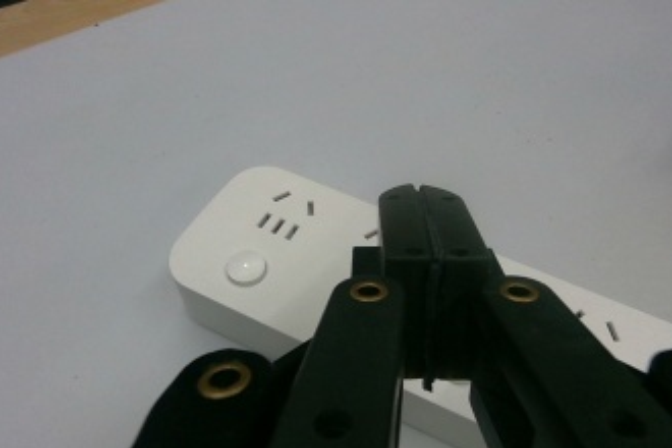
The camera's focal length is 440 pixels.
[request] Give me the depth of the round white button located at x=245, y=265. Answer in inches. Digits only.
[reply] 6.5
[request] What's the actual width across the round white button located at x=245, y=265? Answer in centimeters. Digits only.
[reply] 1.5
